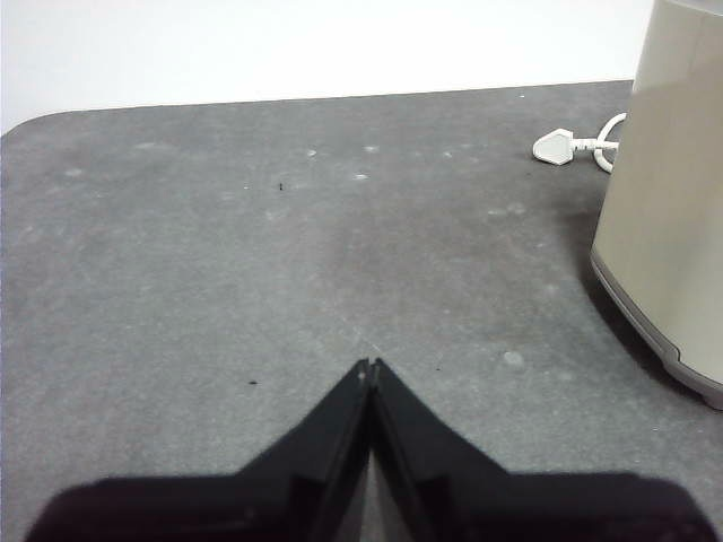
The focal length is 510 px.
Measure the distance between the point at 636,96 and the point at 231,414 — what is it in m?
0.267

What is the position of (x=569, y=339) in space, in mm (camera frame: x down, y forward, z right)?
(39, 300, 116)

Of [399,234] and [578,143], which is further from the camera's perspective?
[578,143]

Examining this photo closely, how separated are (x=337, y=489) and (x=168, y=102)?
29.07 inches

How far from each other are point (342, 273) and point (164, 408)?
14.7 centimetres

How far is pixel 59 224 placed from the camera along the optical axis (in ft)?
1.429

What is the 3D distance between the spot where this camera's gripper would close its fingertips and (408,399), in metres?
0.019

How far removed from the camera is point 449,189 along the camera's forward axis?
47.2cm

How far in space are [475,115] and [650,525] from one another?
632mm

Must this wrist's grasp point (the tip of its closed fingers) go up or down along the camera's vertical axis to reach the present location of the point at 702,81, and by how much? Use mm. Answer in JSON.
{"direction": "up", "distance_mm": 109}

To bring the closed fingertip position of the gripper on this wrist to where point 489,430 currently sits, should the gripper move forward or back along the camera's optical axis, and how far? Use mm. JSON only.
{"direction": "forward", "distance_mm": 126}

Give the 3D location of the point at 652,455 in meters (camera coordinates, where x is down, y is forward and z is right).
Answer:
(0.084, 0.235, 0.129)

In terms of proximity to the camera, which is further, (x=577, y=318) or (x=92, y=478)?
(x=577, y=318)

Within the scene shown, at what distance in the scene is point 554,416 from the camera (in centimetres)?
25.5

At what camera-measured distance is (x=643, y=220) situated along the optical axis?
267mm

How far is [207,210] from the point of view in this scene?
44.8 centimetres

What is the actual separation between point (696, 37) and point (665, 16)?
0.093ft

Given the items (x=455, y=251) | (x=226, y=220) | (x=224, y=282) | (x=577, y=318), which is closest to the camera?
(x=577, y=318)

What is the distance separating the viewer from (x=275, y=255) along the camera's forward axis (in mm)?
385

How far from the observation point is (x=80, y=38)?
0.660m

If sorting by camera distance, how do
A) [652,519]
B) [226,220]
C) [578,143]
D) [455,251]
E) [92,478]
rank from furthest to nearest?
[578,143]
[226,220]
[455,251]
[92,478]
[652,519]

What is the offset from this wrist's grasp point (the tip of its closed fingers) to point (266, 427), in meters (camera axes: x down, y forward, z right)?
(0.047, 0.131, -0.052)

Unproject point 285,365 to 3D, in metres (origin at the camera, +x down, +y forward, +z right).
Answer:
(0.053, 0.289, -0.048)

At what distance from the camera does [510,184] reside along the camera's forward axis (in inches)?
18.68

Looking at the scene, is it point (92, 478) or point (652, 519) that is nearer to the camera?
point (652, 519)

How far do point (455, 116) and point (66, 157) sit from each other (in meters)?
0.448

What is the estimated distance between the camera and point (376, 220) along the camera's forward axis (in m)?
0.426
